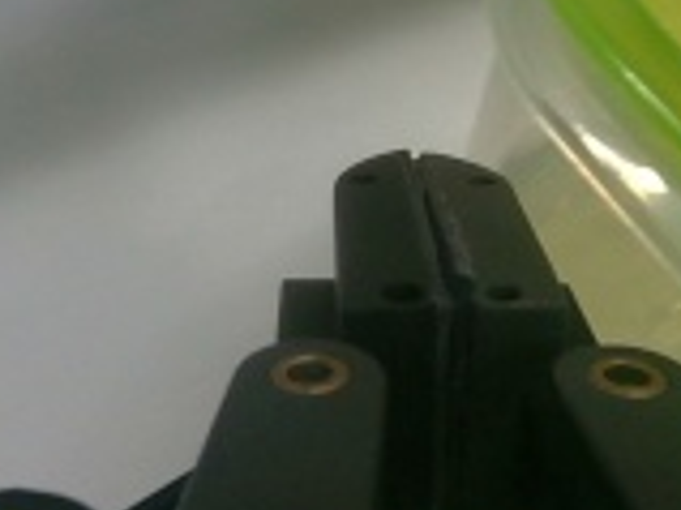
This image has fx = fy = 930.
The image puts the point at x=229, y=6 at a depth of 150 millimeters.
How much farther the point at x=246, y=113 is than the point at x=169, y=460 from the camera: 27 millimeters.
The point at x=464, y=507 has a depth from the camera of 83 millimeters.
Of the point at x=224, y=117 and the point at x=27, y=409, the one with the larger depth is the point at x=224, y=117.
The distance between the lens and the point at x=27, y=233 is 125 millimeters.
Going straight from the point at x=224, y=117 to the point at x=464, y=507 covers 77 millimeters.
